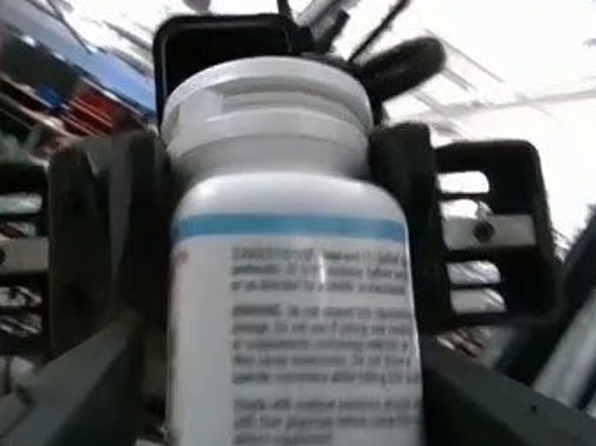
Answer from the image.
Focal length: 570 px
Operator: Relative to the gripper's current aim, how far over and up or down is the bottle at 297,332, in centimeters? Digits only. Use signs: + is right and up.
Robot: 0.1, 1.8
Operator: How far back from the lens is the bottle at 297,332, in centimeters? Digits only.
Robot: 7.8
